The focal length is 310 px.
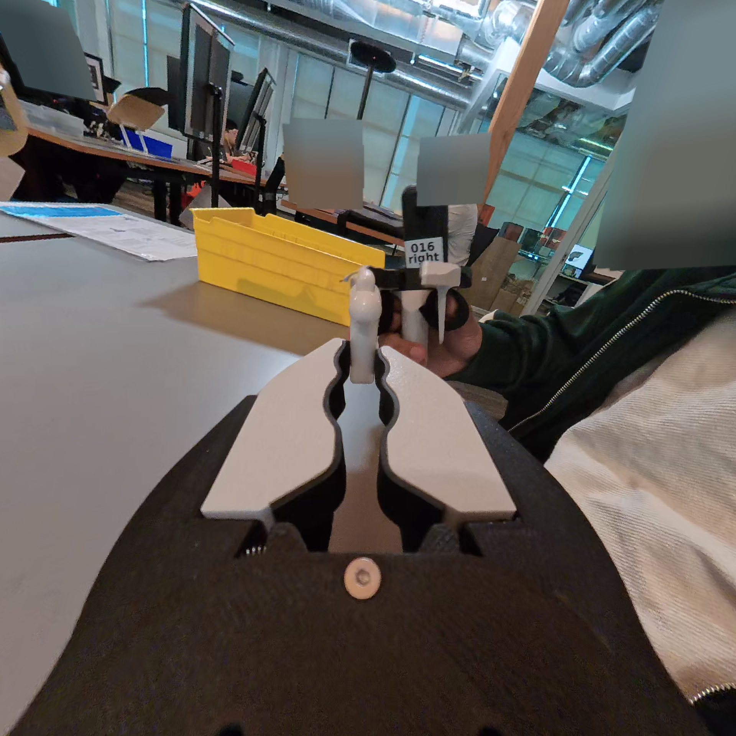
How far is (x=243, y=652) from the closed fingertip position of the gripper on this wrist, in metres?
0.114

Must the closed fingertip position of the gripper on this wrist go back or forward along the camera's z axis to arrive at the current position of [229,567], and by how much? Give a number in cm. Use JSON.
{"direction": "back", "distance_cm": 9.3}

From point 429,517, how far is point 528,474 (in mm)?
26

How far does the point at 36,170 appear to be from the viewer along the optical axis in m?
1.786

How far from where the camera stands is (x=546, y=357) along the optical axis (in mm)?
375

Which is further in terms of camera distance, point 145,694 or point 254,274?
point 254,274

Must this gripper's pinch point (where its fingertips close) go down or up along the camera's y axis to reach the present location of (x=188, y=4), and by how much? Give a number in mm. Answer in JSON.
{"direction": "up", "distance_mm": 1003}

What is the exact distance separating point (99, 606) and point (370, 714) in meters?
0.046

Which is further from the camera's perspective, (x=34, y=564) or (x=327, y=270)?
(x=327, y=270)

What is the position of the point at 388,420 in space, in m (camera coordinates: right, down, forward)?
(0.007, 0.018, 0.108)

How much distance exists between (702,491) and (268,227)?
697 millimetres

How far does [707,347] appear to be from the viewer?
24.4 centimetres

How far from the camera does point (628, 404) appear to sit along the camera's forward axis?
0.892 feet

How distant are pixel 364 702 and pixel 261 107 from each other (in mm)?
1886

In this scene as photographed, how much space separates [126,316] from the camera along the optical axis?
342 mm

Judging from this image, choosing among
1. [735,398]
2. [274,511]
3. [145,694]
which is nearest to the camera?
[145,694]

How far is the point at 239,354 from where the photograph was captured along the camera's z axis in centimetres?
34.2

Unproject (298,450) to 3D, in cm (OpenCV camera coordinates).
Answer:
(-1.8, 2.1, 7.7)

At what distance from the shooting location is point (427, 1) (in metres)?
3.286

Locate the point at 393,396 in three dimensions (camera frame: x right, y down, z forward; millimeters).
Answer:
(8, 9, 95)

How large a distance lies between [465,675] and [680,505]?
11.16 inches

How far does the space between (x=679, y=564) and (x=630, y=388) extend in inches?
6.37

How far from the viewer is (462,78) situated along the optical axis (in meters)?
4.590

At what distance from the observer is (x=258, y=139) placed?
1.450 meters

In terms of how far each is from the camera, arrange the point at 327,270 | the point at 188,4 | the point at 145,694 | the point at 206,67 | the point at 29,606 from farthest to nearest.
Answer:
1. the point at 206,67
2. the point at 188,4
3. the point at 327,270
4. the point at 29,606
5. the point at 145,694

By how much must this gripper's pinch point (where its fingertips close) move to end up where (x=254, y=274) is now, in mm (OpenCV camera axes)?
(-170, -132, 323)

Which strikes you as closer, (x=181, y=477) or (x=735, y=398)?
(x=181, y=477)
